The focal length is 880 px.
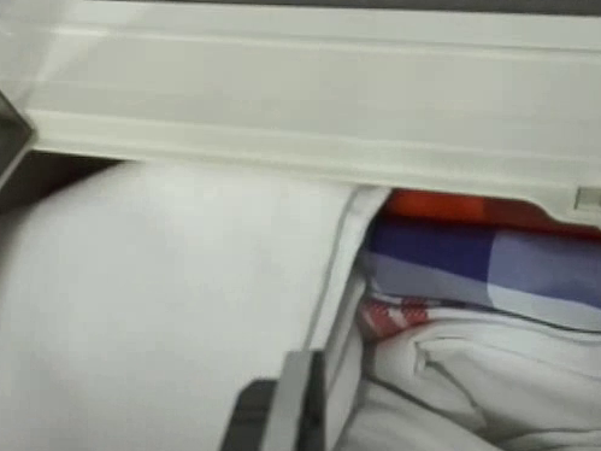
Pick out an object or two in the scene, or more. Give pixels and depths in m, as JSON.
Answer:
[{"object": "large white cloth", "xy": [131, 333], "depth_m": 0.300}, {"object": "folded white towel", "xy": [541, 373], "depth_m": 0.299}]

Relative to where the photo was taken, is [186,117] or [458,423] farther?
[458,423]

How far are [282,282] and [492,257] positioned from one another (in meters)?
0.068

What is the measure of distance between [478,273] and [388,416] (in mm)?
77

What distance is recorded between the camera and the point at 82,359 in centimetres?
30.6

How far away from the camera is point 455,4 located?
29.0cm

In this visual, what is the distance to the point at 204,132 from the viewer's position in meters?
0.278

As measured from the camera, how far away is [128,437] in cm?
30.3

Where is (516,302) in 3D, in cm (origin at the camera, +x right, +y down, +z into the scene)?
(7.2, 2.6, 28.9)

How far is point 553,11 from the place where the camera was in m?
0.276

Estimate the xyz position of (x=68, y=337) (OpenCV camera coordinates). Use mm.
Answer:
(-78, 38, 307)

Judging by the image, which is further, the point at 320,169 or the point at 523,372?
the point at 523,372

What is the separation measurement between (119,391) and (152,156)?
8.0cm

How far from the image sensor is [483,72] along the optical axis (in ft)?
0.864

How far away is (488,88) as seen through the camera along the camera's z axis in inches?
10.17

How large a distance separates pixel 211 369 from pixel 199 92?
0.292 ft

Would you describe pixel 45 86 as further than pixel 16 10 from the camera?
No

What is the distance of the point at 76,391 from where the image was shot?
0.307m
